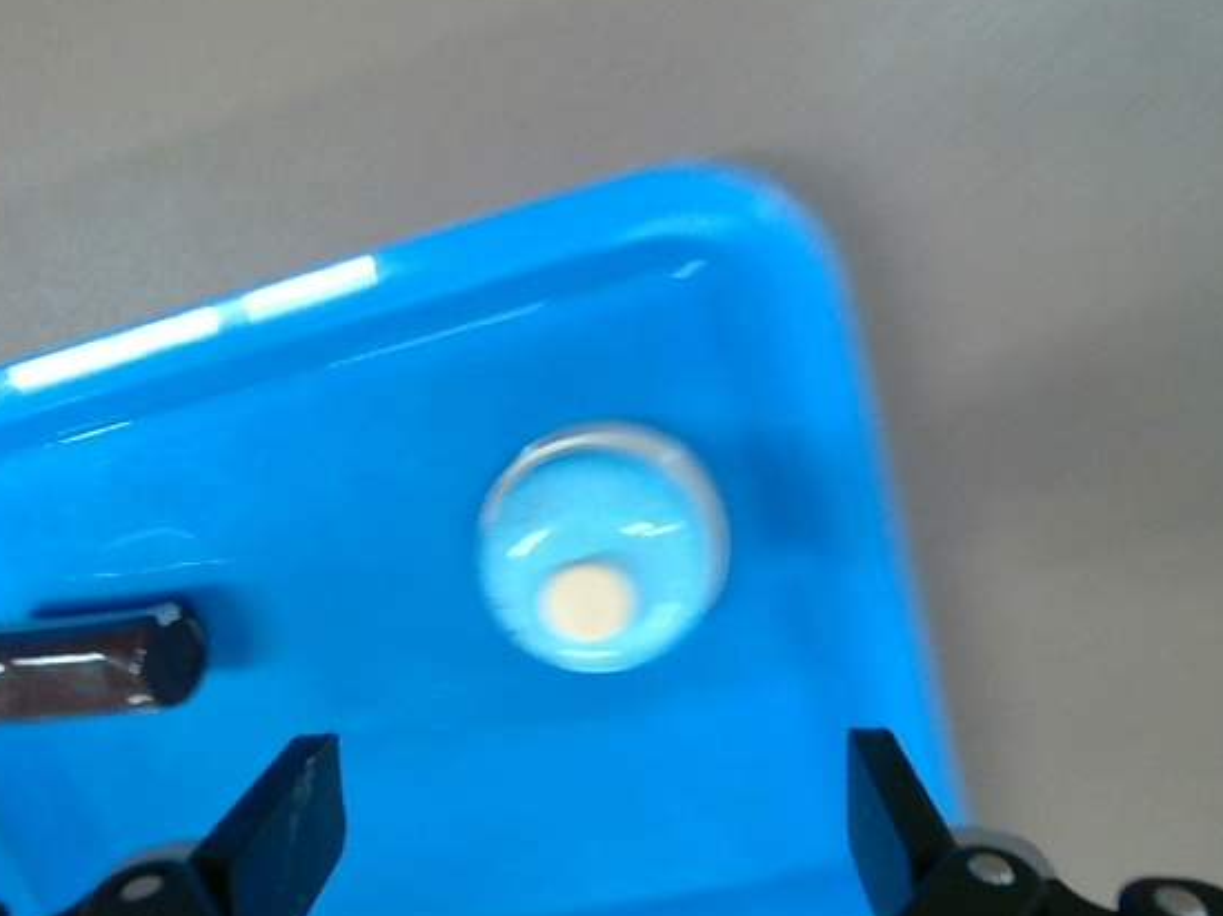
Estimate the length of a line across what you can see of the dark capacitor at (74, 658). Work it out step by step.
True size ≈ 2.7 cm
Opposite edges: (69, 623), (84, 717)
Size in the image = √((84 − 69)² + (717 − 623)²) = 95 px
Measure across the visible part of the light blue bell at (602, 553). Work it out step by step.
True size ≈ 6.3 cm
Opposite edges: (602, 423), (602, 672)
Size in the image = 672 − 423 = 249 px
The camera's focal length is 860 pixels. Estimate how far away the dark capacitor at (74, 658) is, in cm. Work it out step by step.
Distance from the camera = focal length × true size ÷ size in the image = 860 × 2.7 ÷ 95 = 24.4 cm
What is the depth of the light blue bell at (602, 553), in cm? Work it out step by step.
Distance from the camera = focal length × true size ÷ size in the image = 860 × 6.3 ÷ 249 = 21.8 cm
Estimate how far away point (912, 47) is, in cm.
20.3
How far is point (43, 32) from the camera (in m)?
0.221
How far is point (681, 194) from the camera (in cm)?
18.5
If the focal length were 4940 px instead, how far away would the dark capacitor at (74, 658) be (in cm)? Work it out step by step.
Distance from the camera = focal length × true size ÷ size in the image = 4940 × 2.7 ÷ 95 = 140.4 cm
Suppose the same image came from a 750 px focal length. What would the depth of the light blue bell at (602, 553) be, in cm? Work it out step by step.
Distance from the camera = focal length × true size ÷ size in the image = 750 × 6.3 ÷ 249 = 19.0 cm
